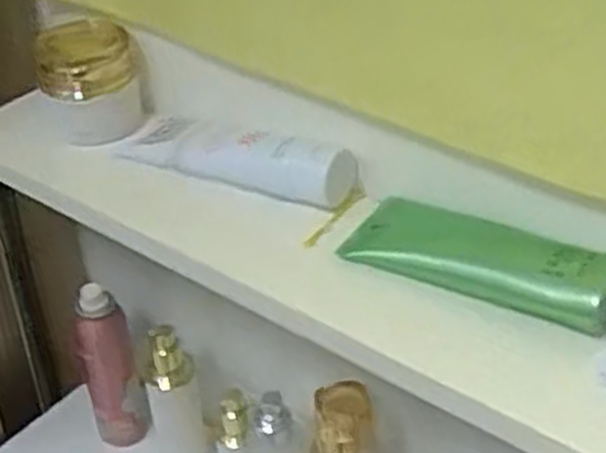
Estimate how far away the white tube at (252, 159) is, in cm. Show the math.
Opposite edges: (136, 132), (358, 185)
Real span ~ 13.3 cm
Apparent span = sqrt((358 - 136)**2 + (185 - 132)**2) = 228 px
Focal length ~ 880 px
Depth = focal length * real span / apparent span = 880 * 13.3 / 228 = 51.3 cm
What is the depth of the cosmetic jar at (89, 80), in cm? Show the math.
Opposite edges: (89, 15), (89, 147)
Real span ~ 8.5 cm
Apparent span = 147 - 15 = 132 px
Depth = focal length * real span / apparent span = 880 * 8.5 / 132 = 56.7 cm
